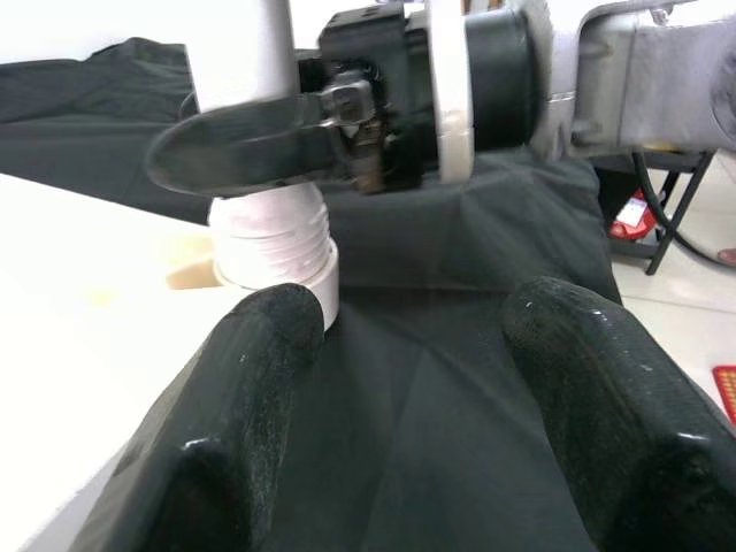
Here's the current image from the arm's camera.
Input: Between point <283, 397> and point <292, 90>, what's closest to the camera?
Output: point <283, 397>
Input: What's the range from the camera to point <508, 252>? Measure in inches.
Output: 11.4
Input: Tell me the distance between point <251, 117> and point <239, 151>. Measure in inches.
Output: 0.4
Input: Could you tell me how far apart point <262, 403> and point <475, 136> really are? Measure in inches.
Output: 4.6
